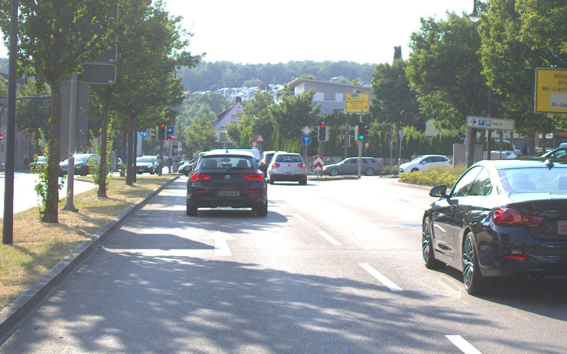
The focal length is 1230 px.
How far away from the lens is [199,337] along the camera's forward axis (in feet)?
32.2

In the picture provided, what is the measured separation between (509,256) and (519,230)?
253 millimetres

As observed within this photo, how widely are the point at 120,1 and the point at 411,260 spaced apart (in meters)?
8.40

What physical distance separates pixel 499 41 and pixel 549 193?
29.5 m

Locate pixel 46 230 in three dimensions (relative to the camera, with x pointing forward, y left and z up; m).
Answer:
(19.47, 3.73, -0.84)

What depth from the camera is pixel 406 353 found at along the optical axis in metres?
9.20

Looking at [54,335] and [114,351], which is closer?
[114,351]

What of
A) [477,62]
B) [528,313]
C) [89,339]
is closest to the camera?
[89,339]

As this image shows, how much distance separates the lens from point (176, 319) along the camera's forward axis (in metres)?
10.8

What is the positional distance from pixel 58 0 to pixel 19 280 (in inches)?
358

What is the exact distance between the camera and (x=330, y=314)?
37.0ft

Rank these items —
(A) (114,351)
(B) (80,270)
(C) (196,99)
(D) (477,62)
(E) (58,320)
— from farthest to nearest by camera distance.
(C) (196,99) → (D) (477,62) → (B) (80,270) → (E) (58,320) → (A) (114,351)

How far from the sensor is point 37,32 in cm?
2080

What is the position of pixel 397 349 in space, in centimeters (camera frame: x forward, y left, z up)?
(939, -86, -130)

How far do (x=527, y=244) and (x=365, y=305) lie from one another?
1657 mm

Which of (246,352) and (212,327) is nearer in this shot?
(246,352)

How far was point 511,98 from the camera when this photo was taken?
4996 centimetres

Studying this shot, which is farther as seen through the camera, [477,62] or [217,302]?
[477,62]

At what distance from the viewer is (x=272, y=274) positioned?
14.8 m

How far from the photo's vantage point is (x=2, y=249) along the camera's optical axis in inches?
640

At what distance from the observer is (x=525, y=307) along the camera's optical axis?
11.9m

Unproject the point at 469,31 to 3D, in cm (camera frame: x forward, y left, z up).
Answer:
(5142, -776, 605)

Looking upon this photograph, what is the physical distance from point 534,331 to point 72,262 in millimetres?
6164
